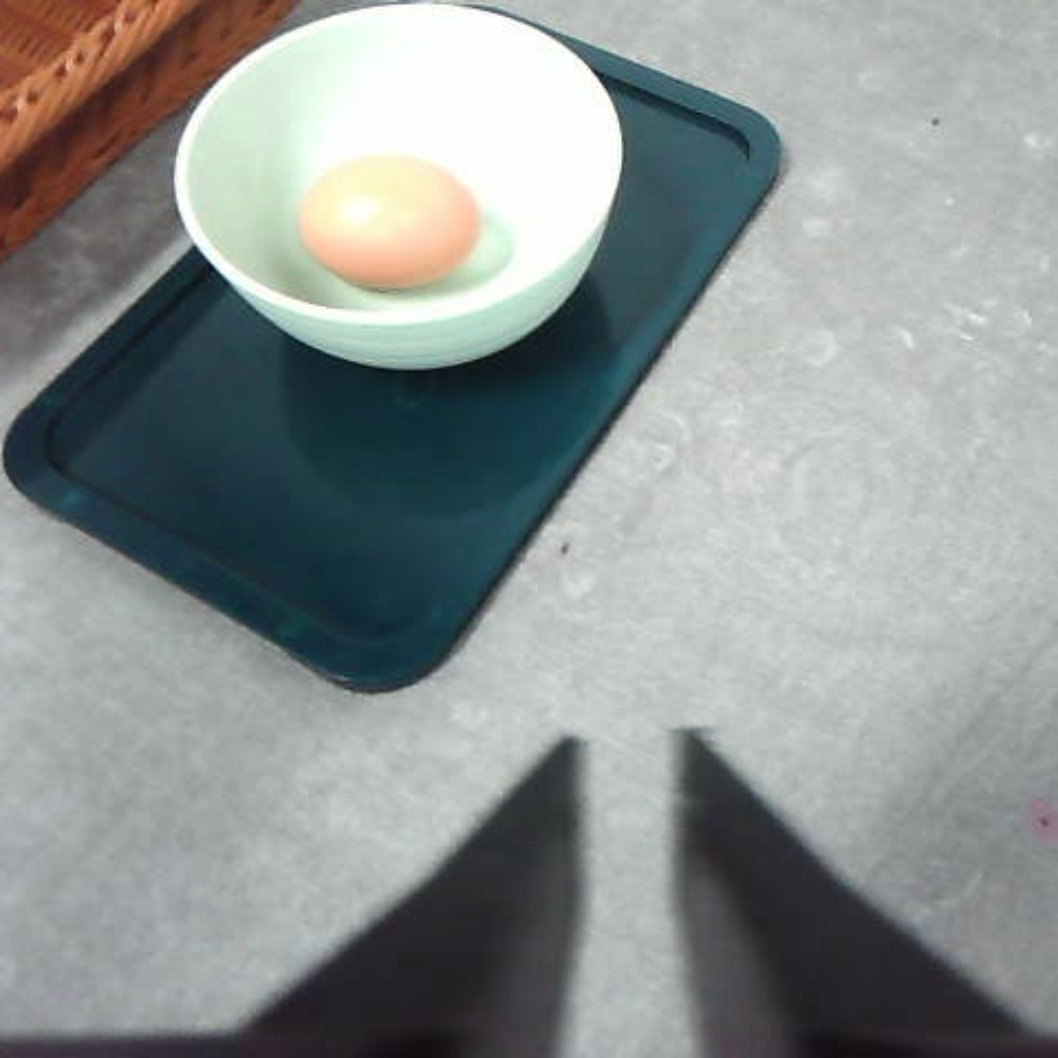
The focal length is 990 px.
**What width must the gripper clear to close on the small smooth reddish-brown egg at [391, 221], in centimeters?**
5.8 centimeters.

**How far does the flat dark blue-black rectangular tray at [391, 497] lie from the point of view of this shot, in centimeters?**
31.6 centimeters.

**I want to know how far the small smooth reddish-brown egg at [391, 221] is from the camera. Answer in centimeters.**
31.7 centimeters.

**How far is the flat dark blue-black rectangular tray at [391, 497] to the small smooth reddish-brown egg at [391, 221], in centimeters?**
8.7 centimeters.

